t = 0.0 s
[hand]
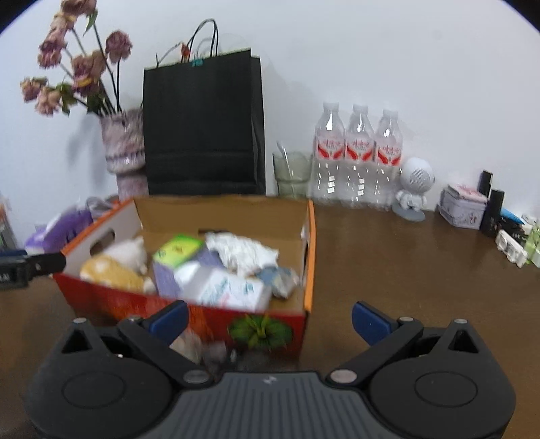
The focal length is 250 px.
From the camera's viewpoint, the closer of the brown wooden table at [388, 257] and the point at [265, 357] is the point at [265, 357].
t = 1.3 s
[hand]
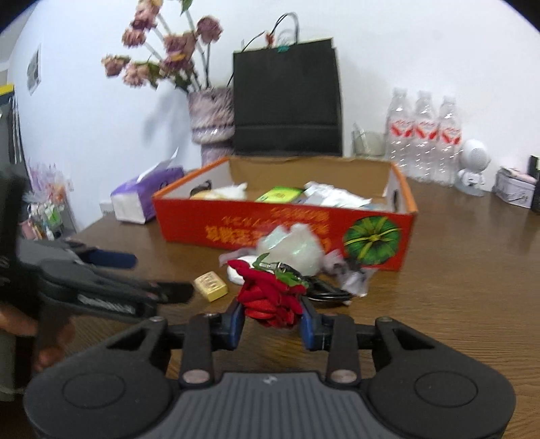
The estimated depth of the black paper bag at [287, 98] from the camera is 19.6 inches.
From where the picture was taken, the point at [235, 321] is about 4.1 inches away.
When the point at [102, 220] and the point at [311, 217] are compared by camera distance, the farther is the point at [102, 220].
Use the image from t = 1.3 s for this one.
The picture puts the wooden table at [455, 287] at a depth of 8.7 inches.
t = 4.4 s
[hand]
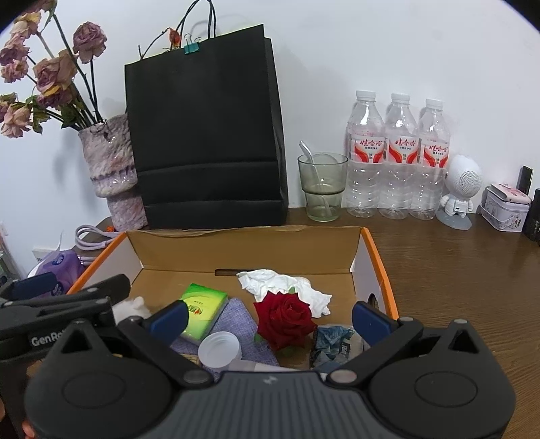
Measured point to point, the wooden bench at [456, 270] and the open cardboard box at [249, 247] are 12.0 inches apart.
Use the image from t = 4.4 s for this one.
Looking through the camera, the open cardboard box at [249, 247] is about 12.4 inches away.
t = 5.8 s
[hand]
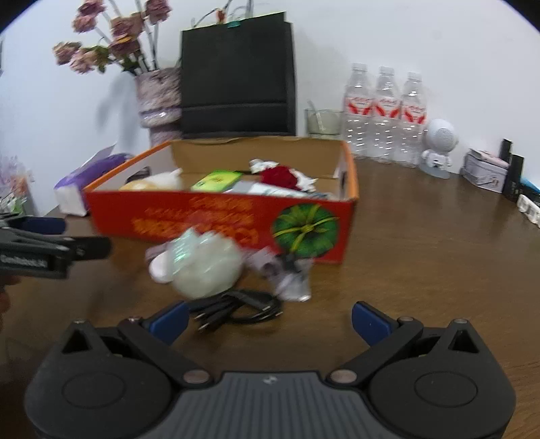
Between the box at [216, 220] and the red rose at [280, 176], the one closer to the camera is the box.
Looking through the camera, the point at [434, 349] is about 2.4 inches away.
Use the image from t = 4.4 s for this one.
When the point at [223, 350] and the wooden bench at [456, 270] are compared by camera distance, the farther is the wooden bench at [456, 270].
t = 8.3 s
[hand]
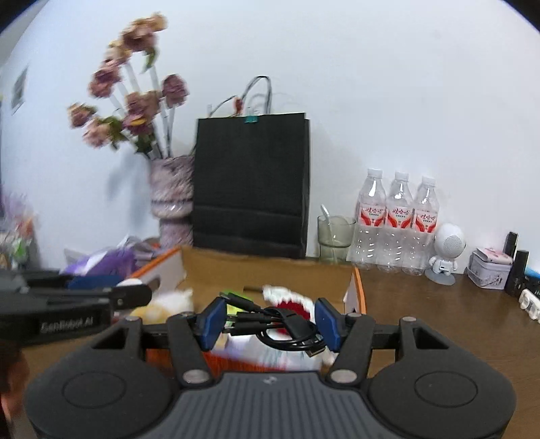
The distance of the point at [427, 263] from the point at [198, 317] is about 23.3 inches.
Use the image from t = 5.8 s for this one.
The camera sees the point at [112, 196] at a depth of 9.9 inches.
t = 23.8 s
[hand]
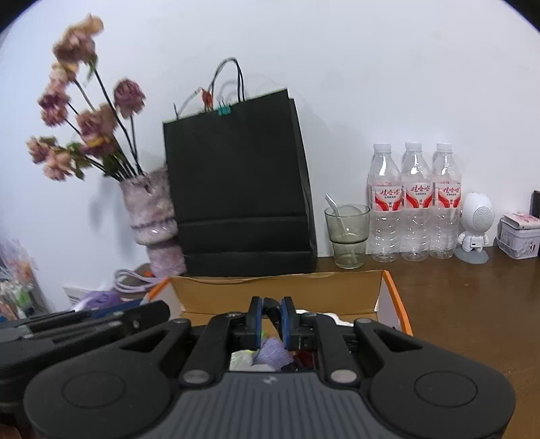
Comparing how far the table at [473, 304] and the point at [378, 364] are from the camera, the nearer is the point at [378, 364].
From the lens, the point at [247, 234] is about 17.5 inches away.
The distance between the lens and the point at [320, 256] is 21.4 inches.
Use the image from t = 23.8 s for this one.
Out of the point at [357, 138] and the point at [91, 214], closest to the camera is the point at [357, 138].
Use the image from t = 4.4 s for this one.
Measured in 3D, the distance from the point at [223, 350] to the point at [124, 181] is 14.9 inches.
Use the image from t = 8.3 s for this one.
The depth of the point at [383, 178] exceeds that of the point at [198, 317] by 17.1 inches.
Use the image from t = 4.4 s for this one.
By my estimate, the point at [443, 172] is 14.3 inches from the camera.
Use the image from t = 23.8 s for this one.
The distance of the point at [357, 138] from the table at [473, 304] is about 14.3 inches.
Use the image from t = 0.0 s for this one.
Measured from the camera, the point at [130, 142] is 19.1 inches away.
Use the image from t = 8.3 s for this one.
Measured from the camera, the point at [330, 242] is 21.7 inches away.
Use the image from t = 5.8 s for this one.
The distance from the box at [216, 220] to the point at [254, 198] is 1.9 inches.
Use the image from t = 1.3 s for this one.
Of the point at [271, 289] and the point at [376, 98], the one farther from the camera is the point at [376, 98].
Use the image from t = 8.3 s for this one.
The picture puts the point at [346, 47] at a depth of 17.5 inches.
